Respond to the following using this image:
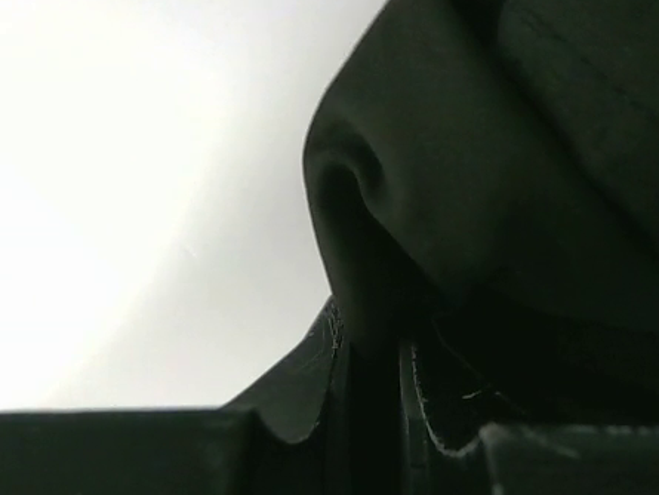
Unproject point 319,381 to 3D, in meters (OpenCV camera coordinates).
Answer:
(-0.001, 0.021, 0.091)

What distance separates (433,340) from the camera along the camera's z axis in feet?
0.359

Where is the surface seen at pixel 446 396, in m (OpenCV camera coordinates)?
(0.017, 0.022, 0.083)

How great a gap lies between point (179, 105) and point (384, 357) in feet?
0.359

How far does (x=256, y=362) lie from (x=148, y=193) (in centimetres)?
8.2

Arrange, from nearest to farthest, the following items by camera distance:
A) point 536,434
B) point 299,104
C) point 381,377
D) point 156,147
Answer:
point 536,434, point 381,377, point 299,104, point 156,147

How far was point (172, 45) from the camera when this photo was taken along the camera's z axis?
0.546ft

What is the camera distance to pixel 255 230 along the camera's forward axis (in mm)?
211

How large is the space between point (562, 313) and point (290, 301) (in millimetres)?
110

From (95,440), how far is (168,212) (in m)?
0.186

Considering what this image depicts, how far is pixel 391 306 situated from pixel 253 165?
0.306 ft

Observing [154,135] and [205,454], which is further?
[154,135]

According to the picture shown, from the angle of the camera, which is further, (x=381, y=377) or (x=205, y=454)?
(x=381, y=377)

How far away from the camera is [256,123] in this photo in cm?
18.1

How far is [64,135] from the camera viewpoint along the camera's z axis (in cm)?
19.7

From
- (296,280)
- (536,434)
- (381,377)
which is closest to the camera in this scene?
(536,434)

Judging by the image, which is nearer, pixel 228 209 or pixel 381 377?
pixel 381 377

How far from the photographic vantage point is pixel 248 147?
18.8cm

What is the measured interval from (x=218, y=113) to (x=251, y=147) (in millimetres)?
15

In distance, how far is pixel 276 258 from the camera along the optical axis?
215 mm

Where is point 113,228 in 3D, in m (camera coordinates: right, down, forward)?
(-0.079, -0.007, 0.220)

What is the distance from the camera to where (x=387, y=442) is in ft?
0.359

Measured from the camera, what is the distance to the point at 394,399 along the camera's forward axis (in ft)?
0.365
